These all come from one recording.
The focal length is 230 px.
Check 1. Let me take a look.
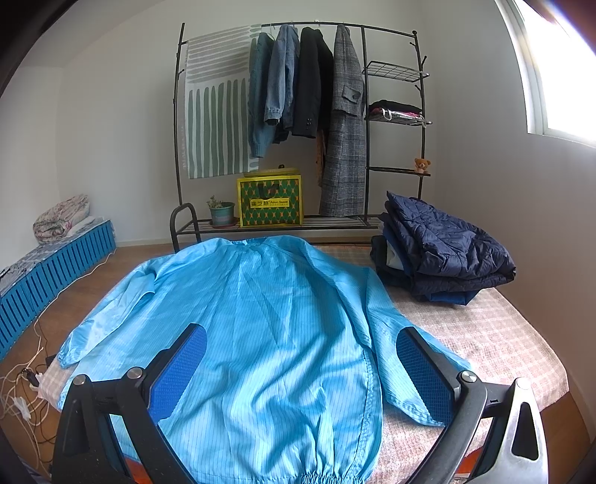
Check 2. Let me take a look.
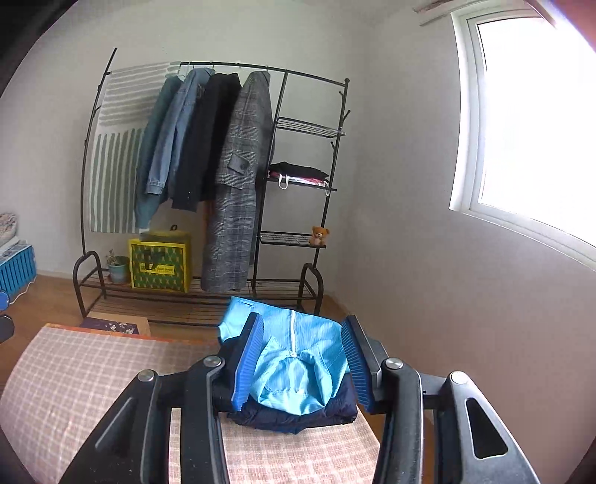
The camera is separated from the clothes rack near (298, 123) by 38.0 in.
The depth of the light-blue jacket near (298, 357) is 19.9 in.
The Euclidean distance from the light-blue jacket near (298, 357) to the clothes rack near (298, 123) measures 39.2 in.
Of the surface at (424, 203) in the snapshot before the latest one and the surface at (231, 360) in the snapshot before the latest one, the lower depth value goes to the surface at (231, 360) in the snapshot before the latest one.
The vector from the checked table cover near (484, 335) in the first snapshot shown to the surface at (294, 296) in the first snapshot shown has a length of 17.0 in.
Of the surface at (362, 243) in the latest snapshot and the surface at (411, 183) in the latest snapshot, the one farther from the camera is the surface at (362, 243) in the latest snapshot.
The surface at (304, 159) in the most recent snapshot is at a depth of 56.1 in.
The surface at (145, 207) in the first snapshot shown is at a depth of 65.0 in.
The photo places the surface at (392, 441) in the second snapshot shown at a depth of 1.7 in.
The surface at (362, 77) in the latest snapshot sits 50.3 in from the camera.
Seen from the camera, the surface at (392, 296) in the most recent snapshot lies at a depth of 47.4 in.
